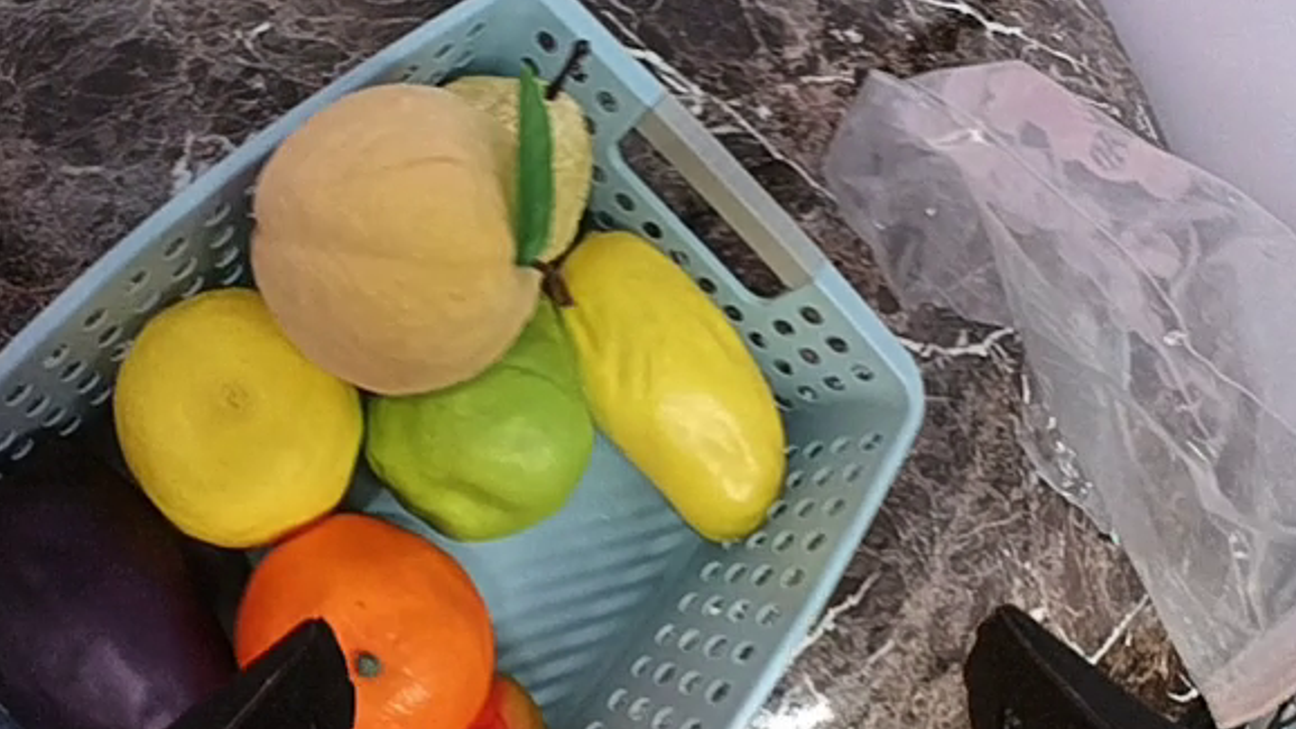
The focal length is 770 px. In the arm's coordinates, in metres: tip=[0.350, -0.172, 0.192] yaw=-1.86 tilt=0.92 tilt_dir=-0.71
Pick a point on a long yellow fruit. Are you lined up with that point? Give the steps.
Long yellow fruit: at (676, 389)
Where the gripper would land if it went straight down: (460, 611)
Error right in the image: about 0.072 m
Error up in the image: about 0.071 m
Image right, in the arm's axes = (cos(yaw), sin(yaw)) = (cos(-1.86), sin(-1.86)) = (-0.285, -0.958)
Image up, in the arm's axes = (-sin(yaw), cos(yaw)) = (0.958, -0.285)
Move = error right * image right + error up * image up = 0.072 * (-0.285, -0.958) + 0.071 * (0.958, -0.285) = (0.047, -0.089) m
Target = tip + move = (0.350, -0.172) + (0.047, -0.089) = (0.397, -0.261) m
Length of the move = sqrt(0.047^2 + (-0.089)^2) = 0.101 m
Lined up (within 0.02 m)? 0.101 >= 0.02, so no
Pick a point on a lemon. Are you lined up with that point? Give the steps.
Lemon: at (238, 436)
Where the gripper would land if it went straight down: (460, 611)
Error right in the image: about -0.061 m
Error up in the image: about 0.041 m
Image right, in the arm's axes = (cos(yaw), sin(yaw)) = (cos(-1.86), sin(-1.86)) = (-0.285, -0.958)
Image up, in the arm's axes = (-sin(yaw), cos(yaw)) = (0.958, -0.285)
Move = error right * image right + error up * image up = -0.061 * (-0.285, -0.958) + 0.041 * (0.958, -0.285) = (0.057, 0.047) m
Target = tip + move = (0.350, -0.172) + (0.057, 0.047) = (0.407, -0.125) m
Length of the move = sqrt(0.057^2 + 0.047^2) = 0.074 m
Lined up (within 0.02 m)? 0.074 >= 0.02, so no
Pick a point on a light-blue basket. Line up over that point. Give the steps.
Light-blue basket: at (651, 635)
Where the gripper would land if it went straight down: (460, 611)
Error right in the image: about 0.081 m
Error up in the image: about -0.013 m
Image right, in the arm's axes = (cos(yaw), sin(yaw)) = (cos(-1.86), sin(-1.86)) = (-0.285, -0.958)
Image up, in the arm's axes = (-sin(yaw), cos(yaw)) = (0.958, -0.285)
Move = error right * image right + error up * image up = 0.081 * (-0.285, -0.958) + (-0.013) * (0.958, -0.285) = (-0.036, -0.074) m
Target = tip + move = (0.350, -0.172) + (-0.036, -0.074) = (0.314, -0.246) m
Length of the move = sqrt((-0.036)^2 + (-0.074)^2) = 0.082 m
Lined up already (within 0.02 m)? 0.082 >= 0.02, so no
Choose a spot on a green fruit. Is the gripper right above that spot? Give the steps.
Green fruit: at (480, 456)
Where the gripper would land if it went straight down: (460, 611)
Error right in the image: about 0.004 m
Error up in the image: about 0.043 m
Image right, in the arm's axes = (cos(yaw), sin(yaw)) = (cos(-1.86), sin(-1.86)) = (-0.285, -0.958)
Image up, in the arm's axes = (-sin(yaw), cos(yaw)) = (0.958, -0.285)
Move = error right * image right + error up * image up = 0.004 * (-0.285, -0.958) + 0.043 * (0.958, -0.285) = (0.040, -0.016) m
Target = tip + move = (0.350, -0.172) + (0.040, -0.016) = (0.390, -0.188) m
Length of the move = sqrt(0.040^2 + (-0.016)^2) = 0.043 m
Lined up (within 0.02 m)? 0.043 >= 0.02, so no
